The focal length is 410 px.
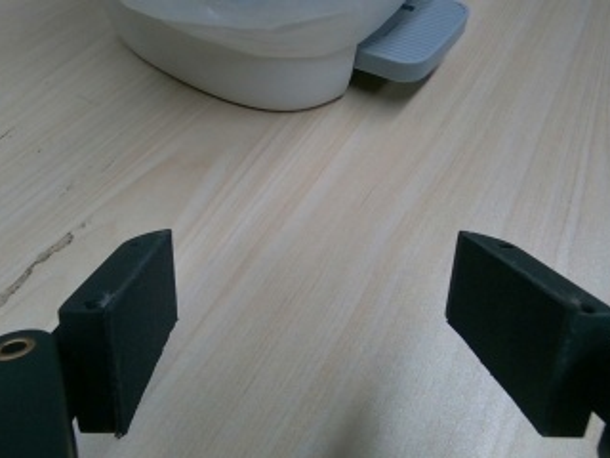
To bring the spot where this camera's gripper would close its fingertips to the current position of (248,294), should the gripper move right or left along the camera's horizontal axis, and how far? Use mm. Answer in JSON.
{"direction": "left", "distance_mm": 24}

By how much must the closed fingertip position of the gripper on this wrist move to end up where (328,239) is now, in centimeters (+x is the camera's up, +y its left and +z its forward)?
(0.2, -0.8, 6.4)

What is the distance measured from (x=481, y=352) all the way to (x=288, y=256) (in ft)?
0.302

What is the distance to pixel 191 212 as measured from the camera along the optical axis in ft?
0.596

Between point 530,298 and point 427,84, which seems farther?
point 427,84

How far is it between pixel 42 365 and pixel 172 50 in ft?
0.651

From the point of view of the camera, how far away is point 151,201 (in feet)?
0.604

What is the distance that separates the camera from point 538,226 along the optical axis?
184 mm

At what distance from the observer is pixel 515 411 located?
0.140m

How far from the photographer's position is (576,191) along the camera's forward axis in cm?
19.6

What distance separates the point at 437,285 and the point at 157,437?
115mm

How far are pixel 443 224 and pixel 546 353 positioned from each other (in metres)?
0.113

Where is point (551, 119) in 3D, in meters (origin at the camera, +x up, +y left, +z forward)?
(0.058, -0.129, 0.225)

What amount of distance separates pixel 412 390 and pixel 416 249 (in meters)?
0.058

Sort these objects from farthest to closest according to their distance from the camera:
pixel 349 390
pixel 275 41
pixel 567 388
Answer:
pixel 275 41, pixel 349 390, pixel 567 388

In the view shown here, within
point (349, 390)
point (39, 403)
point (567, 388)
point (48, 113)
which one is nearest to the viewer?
point (39, 403)

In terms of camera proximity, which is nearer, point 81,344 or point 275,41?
point 81,344

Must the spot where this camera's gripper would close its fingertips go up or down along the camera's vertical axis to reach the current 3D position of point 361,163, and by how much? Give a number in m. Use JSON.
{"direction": "up", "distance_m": 0.038}

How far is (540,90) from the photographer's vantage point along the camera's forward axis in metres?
0.239

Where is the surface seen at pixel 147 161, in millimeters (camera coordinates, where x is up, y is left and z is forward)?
(33, 78, 198)

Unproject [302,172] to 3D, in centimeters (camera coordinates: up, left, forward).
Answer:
(2.7, 0.2, 19.8)

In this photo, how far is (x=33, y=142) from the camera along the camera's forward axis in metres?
0.203

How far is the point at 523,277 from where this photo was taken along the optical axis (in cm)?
7.9

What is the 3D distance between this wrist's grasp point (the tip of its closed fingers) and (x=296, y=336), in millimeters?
51

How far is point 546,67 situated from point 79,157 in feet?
0.875

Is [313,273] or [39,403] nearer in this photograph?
[39,403]

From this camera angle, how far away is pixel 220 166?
198 millimetres
